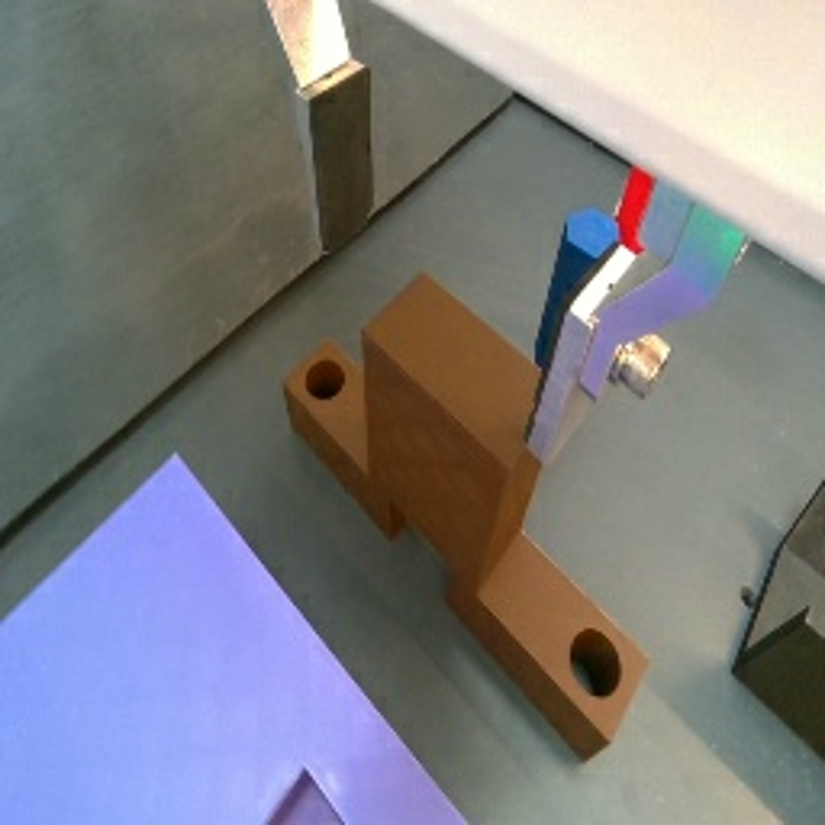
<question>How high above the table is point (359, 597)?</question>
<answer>0.0 centimetres</answer>
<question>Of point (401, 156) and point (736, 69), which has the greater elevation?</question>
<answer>point (736, 69)</answer>
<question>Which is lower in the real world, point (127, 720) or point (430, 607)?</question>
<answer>point (430, 607)</answer>
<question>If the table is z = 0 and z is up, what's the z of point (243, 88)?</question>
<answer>7.2 centimetres</answer>
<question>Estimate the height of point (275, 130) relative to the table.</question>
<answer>5.5 centimetres</answer>
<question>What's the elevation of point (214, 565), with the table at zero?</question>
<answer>5.4 centimetres</answer>
